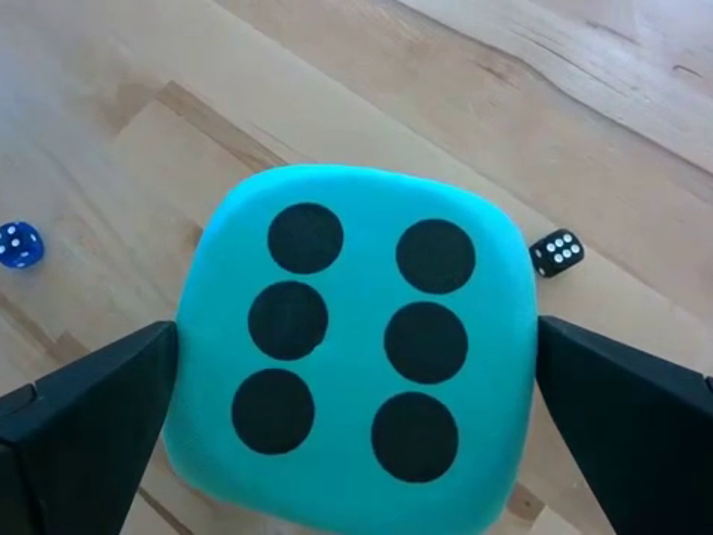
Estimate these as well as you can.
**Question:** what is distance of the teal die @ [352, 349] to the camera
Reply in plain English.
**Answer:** The teal die @ [352, 349] is at a depth of 3.9 in.

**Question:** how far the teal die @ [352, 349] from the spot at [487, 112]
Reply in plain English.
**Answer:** Between the teal die @ [352, 349] and the spot at [487, 112], the distance is 5.9 in.

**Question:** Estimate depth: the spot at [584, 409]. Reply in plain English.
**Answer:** The distance from the camera to the spot at [584, 409] comes out to 3.7 in.

